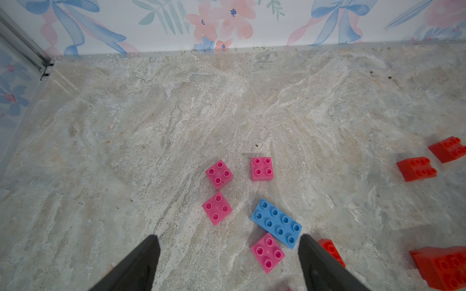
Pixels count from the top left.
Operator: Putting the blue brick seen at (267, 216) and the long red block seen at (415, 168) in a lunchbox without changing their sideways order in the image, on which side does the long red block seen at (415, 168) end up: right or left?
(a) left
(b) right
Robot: b
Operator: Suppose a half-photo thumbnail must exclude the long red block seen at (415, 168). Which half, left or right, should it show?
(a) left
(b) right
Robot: a
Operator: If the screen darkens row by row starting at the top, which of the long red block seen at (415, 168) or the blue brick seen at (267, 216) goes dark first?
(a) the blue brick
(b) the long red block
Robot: b
